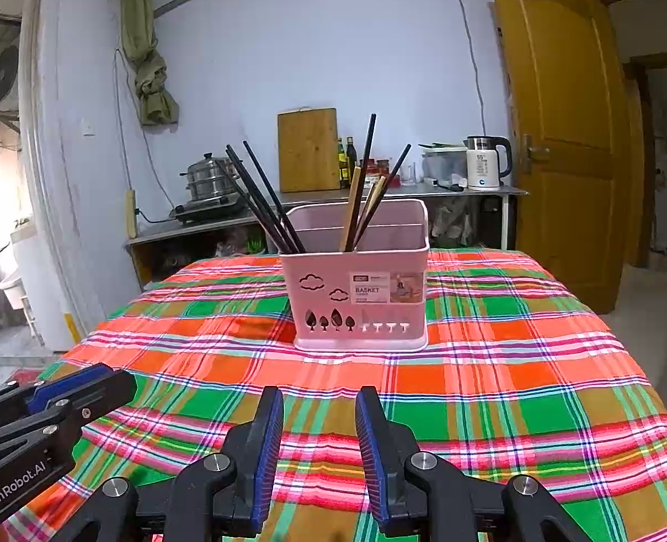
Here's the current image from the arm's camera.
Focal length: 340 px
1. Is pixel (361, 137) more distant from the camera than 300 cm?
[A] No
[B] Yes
[A]
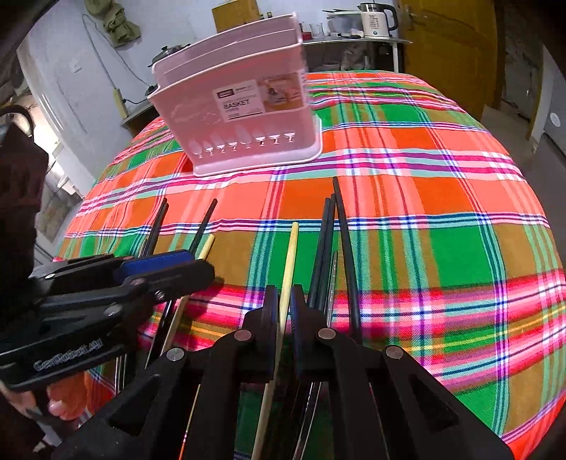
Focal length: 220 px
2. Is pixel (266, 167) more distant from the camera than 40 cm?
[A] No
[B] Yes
[A]
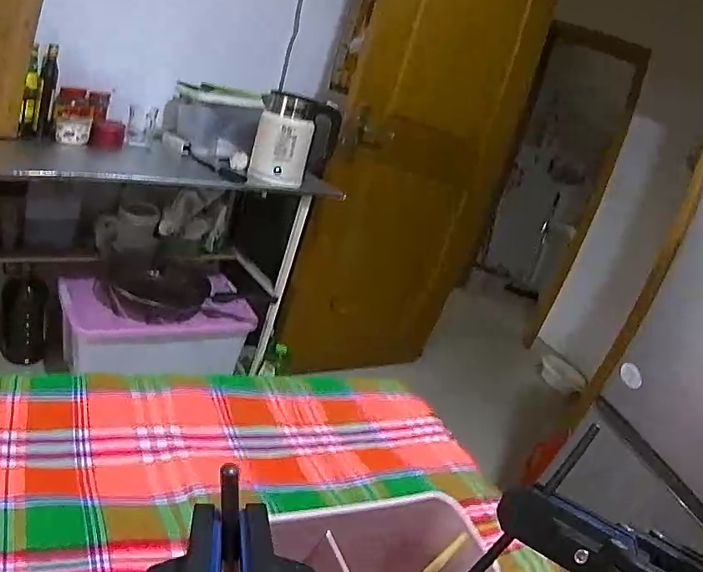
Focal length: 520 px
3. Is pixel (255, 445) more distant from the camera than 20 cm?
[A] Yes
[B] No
[A]
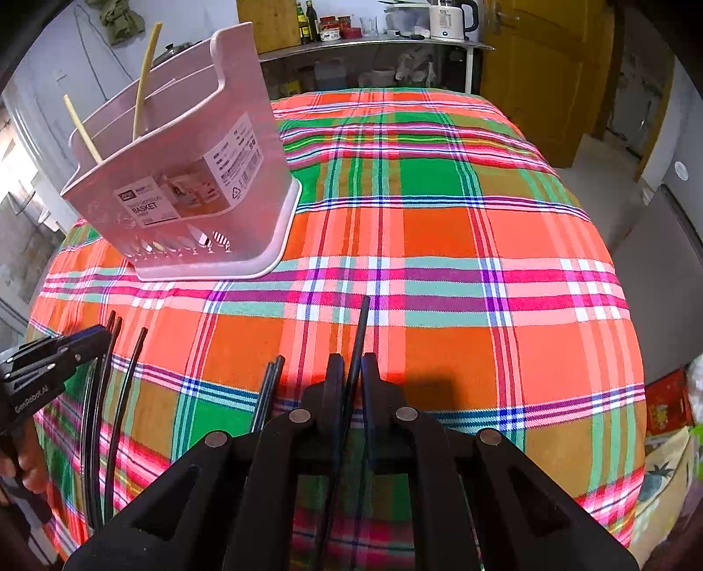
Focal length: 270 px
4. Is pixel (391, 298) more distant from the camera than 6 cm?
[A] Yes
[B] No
[A]
